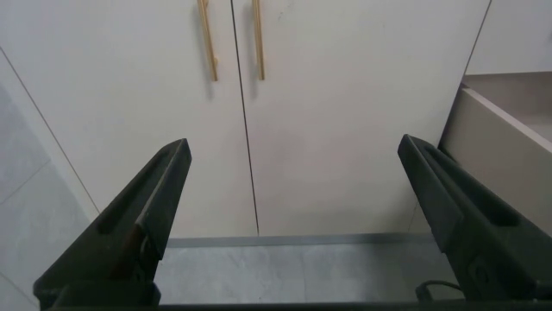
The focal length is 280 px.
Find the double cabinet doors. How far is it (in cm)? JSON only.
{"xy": [346, 112], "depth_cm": 54.0}
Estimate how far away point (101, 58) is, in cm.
47.1
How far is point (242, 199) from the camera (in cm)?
67.5
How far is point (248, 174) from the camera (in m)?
0.628
